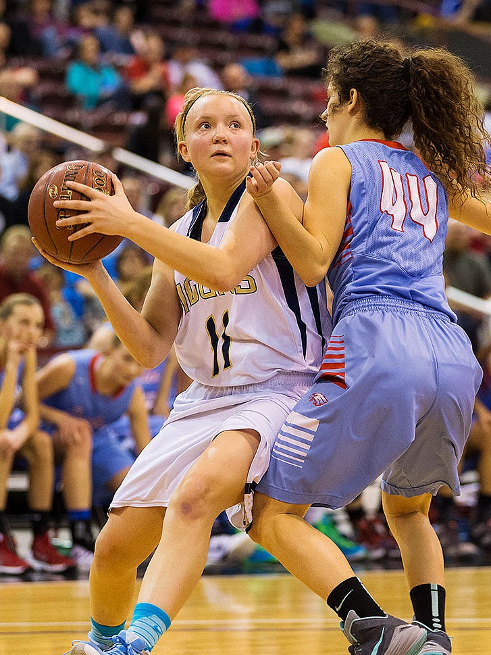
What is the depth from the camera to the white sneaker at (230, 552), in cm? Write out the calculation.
Edges: (208, 553), (255, 545)
Actual size across the line of sight: about 25.5 cm
Size in the image = sqrt((255 - 208)^2 + (553 - 545)^2) = 48 px
Focal length: about 2490 px
Distance = focal length * actual size / size in the image = 2490 * 25.5 / 48 = 1322.8 cm
